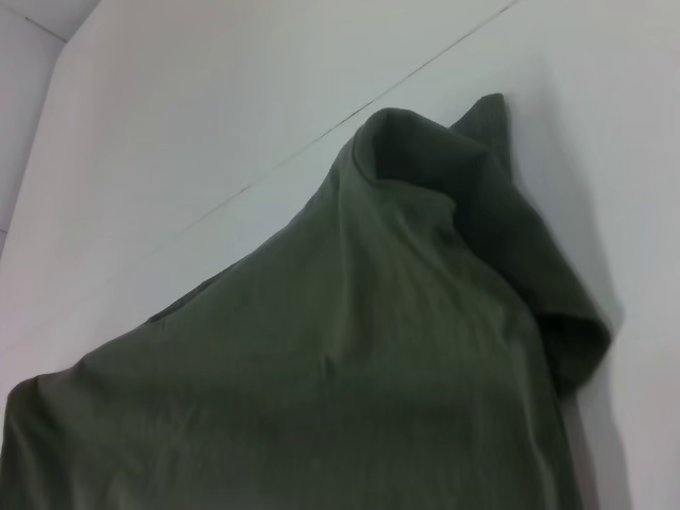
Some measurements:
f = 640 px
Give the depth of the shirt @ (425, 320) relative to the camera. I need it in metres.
Approximately 0.280m.
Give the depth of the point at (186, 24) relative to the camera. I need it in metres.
Approximately 0.719m.
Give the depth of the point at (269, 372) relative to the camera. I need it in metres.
Approximately 0.356m.
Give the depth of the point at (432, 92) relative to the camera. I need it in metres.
Approximately 0.365m.
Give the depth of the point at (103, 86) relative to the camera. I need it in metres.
Approximately 0.876m.
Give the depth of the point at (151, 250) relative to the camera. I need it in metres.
Approximately 0.571m.
